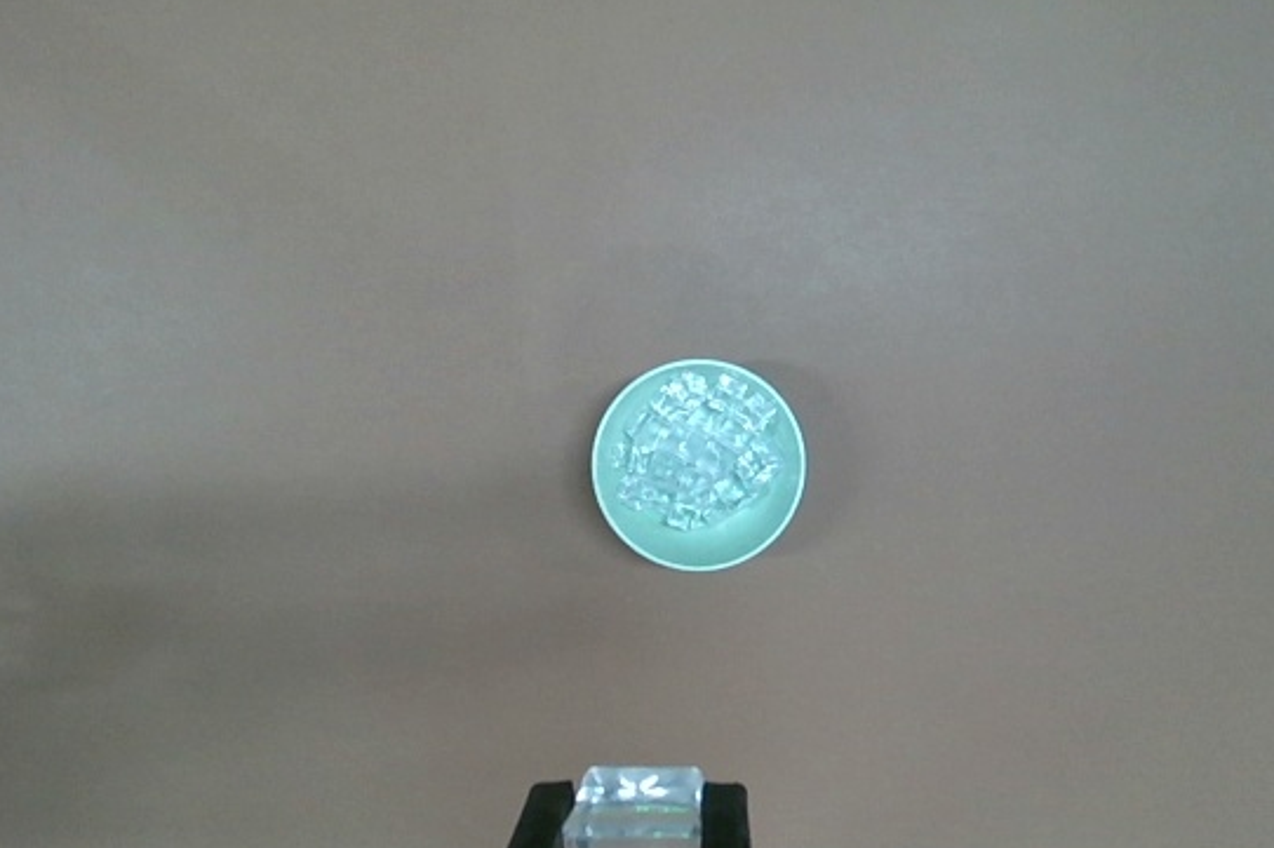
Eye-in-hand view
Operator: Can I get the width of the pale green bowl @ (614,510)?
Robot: about 13.8 centimeters
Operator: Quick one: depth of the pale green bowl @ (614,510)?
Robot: about 59.2 centimeters
